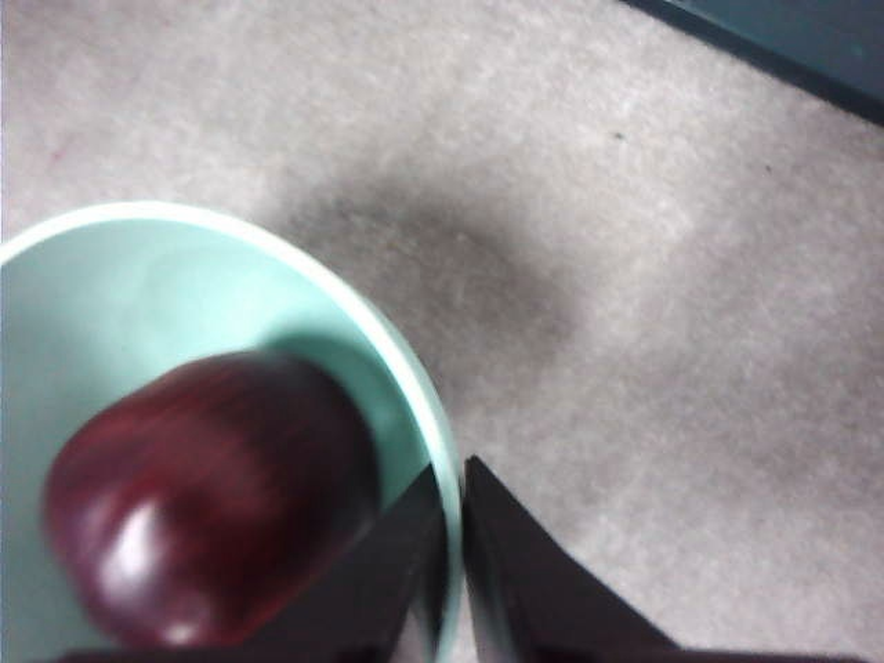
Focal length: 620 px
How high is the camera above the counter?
0.155 m.
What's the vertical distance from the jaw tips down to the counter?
0.035 m.
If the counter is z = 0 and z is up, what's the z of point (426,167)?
0.000 m.
